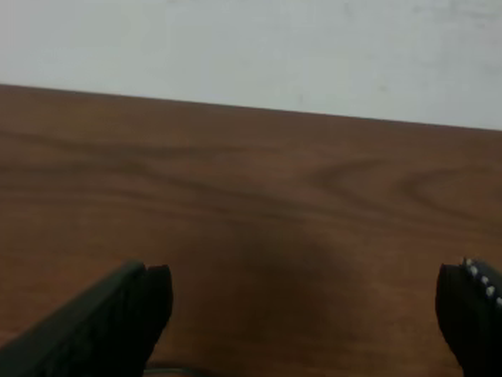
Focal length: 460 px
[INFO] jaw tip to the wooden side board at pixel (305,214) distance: 350mm
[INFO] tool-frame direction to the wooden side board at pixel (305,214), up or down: down
